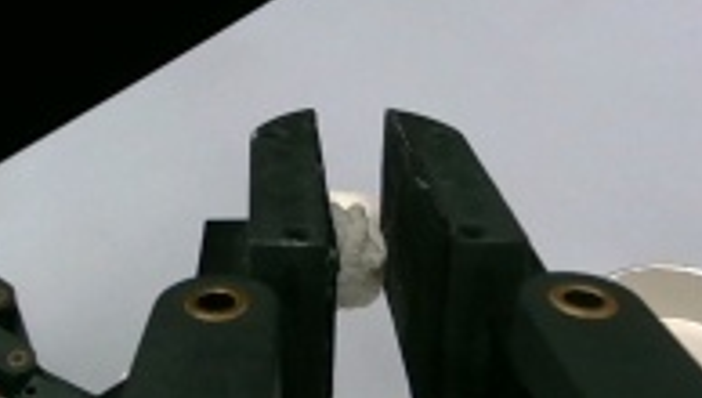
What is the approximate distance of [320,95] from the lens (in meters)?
0.42

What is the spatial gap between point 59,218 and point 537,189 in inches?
9.96

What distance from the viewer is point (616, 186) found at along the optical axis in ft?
1.00

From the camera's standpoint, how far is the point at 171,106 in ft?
1.52

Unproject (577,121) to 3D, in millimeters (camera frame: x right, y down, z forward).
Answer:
(94, -33, 339)

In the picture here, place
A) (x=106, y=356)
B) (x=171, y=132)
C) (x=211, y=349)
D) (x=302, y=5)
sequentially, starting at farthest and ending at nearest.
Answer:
(x=302, y=5), (x=171, y=132), (x=106, y=356), (x=211, y=349)

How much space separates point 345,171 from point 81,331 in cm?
13.9

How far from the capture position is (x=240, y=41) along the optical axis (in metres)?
0.50

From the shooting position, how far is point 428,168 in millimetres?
92

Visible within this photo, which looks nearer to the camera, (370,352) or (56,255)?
(370,352)

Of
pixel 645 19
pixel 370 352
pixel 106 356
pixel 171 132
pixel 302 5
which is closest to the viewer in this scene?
pixel 370 352

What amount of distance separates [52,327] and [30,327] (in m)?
0.01

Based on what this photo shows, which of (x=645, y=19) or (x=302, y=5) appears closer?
(x=645, y=19)

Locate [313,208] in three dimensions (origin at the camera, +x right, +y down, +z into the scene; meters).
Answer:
(-0.004, 0.001, 0.086)

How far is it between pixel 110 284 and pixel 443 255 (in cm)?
31.1

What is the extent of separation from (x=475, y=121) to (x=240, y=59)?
0.584 ft

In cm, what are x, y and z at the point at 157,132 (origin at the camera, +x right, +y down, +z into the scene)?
(-11.3, -3.9, 44.9)

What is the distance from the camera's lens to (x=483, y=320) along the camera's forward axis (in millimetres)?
79

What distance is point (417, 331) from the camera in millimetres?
89

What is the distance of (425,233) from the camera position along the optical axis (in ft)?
0.28

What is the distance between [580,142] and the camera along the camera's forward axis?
32.9 centimetres

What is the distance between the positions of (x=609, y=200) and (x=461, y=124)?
83 mm

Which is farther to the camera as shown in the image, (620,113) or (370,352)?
(620,113)
